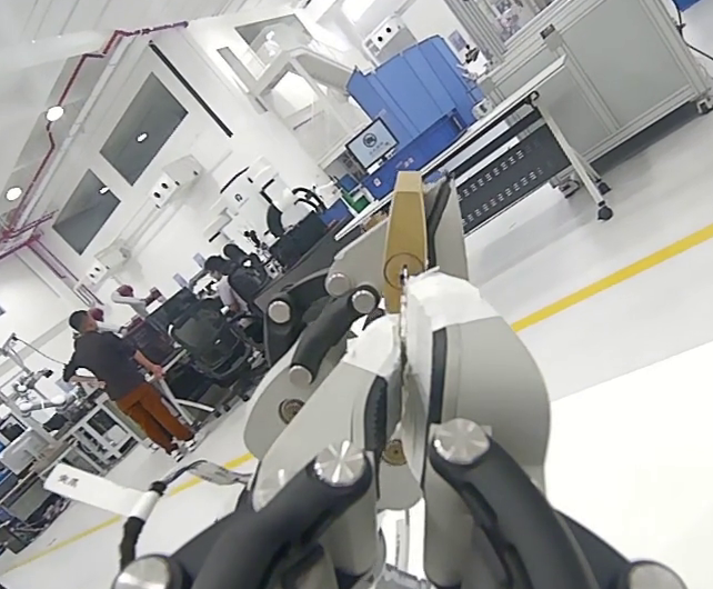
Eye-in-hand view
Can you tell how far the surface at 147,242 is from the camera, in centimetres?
Approx. 649.0cm
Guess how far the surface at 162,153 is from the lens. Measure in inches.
Approx. 246.0in
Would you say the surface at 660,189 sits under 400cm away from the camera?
Yes
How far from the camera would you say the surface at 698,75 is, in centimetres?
Approx. 278.5cm
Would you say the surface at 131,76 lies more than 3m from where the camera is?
Yes
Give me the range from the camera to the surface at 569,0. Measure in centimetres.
Approx. 286.4cm
